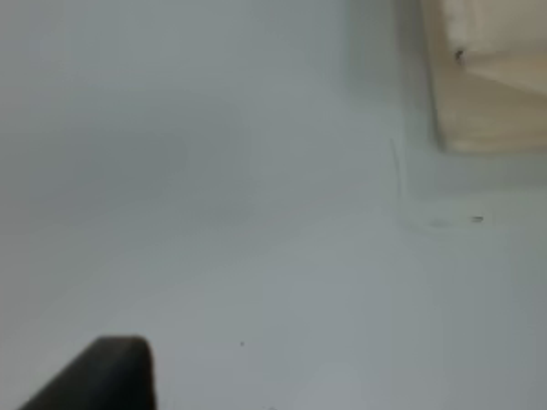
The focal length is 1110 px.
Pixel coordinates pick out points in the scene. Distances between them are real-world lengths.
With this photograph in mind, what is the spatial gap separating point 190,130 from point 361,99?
0.221 feet

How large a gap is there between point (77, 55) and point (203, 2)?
0.181 ft

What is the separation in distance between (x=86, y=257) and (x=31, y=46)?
0.099 m

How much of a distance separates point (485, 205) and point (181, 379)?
126mm

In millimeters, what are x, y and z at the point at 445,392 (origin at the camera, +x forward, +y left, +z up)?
(376, -58, -63)

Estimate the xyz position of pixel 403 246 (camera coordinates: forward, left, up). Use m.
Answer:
(0.401, -0.047, -0.015)

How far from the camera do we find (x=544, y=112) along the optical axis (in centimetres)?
41.9

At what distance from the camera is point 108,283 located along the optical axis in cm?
40.3

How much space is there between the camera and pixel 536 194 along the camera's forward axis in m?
0.407

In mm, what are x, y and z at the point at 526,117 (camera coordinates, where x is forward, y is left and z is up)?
(419, -97, 33)

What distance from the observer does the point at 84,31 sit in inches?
17.99

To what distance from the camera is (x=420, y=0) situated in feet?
1.497

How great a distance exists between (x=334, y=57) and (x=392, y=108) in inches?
1.33

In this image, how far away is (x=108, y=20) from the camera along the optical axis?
459 mm

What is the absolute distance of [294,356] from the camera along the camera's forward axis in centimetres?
38.6

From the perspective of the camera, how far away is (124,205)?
417 mm

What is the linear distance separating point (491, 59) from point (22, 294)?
0.605 ft

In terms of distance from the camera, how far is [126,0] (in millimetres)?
463
